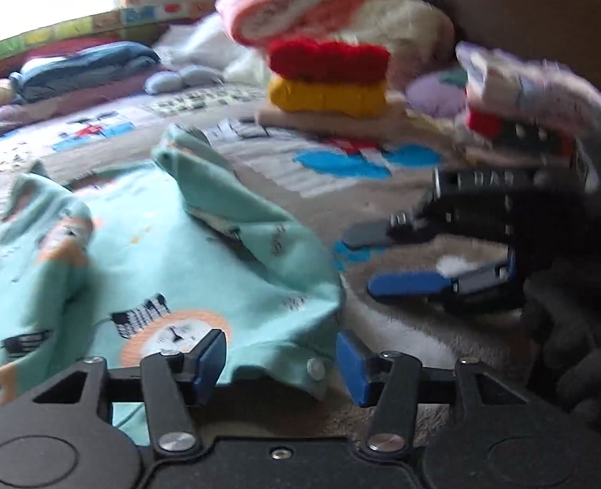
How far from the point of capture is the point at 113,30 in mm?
1281

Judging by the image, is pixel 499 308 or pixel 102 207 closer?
pixel 499 308

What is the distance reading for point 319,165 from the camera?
1.394 ft

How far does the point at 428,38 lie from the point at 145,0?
4.573ft

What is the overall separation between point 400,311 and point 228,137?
41.5 centimetres

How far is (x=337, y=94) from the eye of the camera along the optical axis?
0.501m

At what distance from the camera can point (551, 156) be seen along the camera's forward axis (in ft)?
1.171

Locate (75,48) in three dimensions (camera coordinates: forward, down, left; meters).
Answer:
(1.121, -0.861, 0.955)

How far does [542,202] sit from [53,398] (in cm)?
18.6

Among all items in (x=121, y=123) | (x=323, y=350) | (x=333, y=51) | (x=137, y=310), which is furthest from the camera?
(x=121, y=123)

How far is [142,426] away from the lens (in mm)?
137

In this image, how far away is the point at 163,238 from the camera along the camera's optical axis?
0.268m

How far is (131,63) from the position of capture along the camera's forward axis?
1.088 meters

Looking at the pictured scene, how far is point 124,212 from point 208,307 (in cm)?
17.5

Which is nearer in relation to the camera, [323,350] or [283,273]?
[323,350]

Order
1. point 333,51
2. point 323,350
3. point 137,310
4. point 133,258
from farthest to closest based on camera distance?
point 333,51 > point 133,258 > point 137,310 > point 323,350

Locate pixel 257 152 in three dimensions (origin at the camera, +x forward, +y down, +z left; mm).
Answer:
(466, -124, 58)

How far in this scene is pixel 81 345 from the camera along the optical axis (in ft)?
0.591

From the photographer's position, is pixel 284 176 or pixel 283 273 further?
pixel 284 176

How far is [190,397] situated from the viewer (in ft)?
0.296

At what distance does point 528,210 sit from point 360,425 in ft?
0.419

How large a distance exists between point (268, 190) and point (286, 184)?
2.3 cm

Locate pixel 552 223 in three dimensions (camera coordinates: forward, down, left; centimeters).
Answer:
(13.1, -1.0, -11.5)
